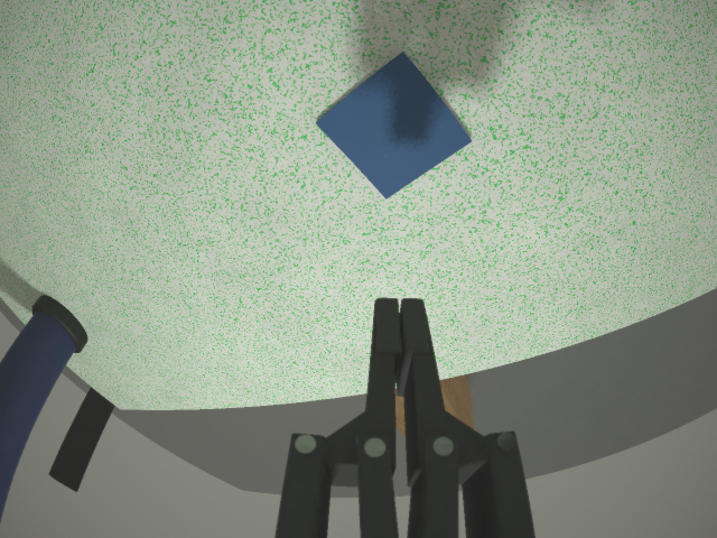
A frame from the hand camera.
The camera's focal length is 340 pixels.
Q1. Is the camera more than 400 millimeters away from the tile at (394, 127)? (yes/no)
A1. No.

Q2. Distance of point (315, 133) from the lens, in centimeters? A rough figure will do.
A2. 16 centimeters.

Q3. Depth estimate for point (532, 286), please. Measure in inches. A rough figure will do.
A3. 8 inches.

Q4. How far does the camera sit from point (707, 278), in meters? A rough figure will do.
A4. 0.19 meters.

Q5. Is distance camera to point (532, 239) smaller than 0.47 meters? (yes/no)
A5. Yes.

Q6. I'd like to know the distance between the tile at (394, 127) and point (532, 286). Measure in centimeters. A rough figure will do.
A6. 14 centimeters.

